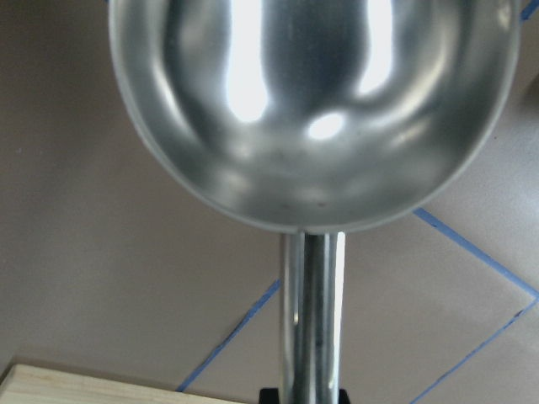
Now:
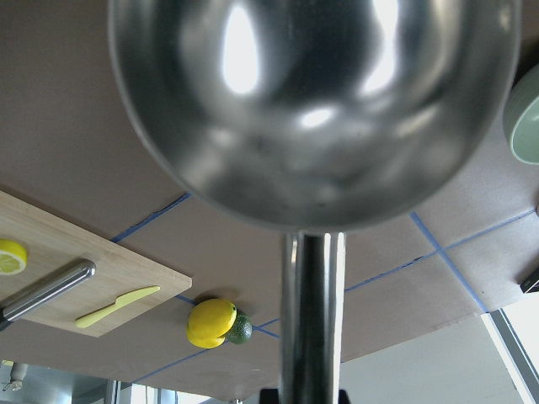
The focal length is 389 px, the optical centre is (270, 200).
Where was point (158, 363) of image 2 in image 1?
out of view
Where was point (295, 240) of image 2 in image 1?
moved
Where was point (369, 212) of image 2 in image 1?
on the gripper
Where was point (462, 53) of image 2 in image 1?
moved
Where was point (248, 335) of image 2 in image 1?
out of view
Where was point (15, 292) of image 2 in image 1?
out of view
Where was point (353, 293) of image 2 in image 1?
[457, 374]
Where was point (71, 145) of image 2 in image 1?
[115, 300]
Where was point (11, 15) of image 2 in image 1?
[33, 187]
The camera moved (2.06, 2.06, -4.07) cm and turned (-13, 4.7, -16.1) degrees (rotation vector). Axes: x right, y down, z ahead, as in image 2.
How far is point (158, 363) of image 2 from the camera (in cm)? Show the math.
In image 1: out of view, so can't triangulate
Estimated depth ~ 89.3 cm
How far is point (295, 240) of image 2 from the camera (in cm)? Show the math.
In image 1: it moved, so can't triangulate
Estimated depth ~ 10.9 cm
